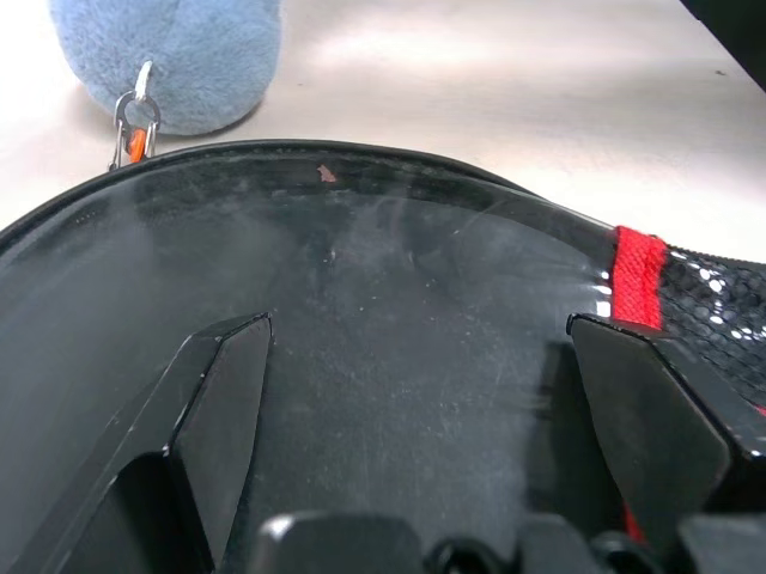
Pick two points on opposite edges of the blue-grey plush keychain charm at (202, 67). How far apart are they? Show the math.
Real size ≈ 6.6 cm
Edge pixels: (71, 67), (274, 67)
Size in the image = 274 - 71 = 203 px
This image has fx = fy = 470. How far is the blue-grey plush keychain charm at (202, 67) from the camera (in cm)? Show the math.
Distance = focal length · real size / size in the image = 470 · 6.6 / 203 = 15.3 cm
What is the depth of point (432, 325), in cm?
11.3
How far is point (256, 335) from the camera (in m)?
0.095
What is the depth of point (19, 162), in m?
0.163
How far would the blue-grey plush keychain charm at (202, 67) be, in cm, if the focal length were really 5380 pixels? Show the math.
Distance = focal length · real size / size in the image = 5380 · 6.6 / 203 = 174.9 cm
